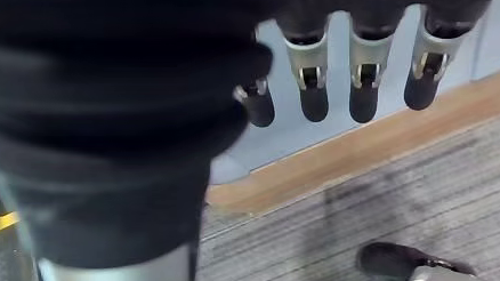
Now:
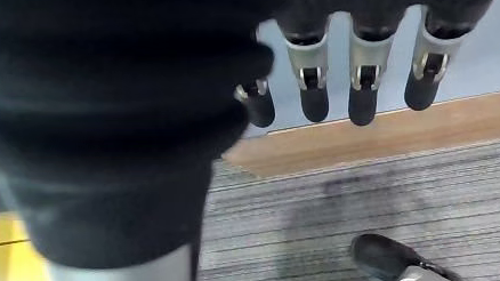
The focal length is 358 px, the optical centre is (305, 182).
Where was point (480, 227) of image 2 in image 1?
[476, 213]
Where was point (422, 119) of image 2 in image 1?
[398, 123]
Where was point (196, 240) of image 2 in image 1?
on the gripper
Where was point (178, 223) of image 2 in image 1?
on the gripper
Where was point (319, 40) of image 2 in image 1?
on the gripper
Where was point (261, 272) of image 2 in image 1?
out of view
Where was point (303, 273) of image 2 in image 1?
out of view
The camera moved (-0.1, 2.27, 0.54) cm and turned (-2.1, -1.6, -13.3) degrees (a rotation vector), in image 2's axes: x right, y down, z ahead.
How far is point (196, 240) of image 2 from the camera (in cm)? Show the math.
In image 1: it moves with the camera, so can't triangulate
Depth ~ 9.1 cm
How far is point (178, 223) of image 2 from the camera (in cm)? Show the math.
In image 1: it moves with the camera, so can't triangulate
Depth ~ 7.6 cm
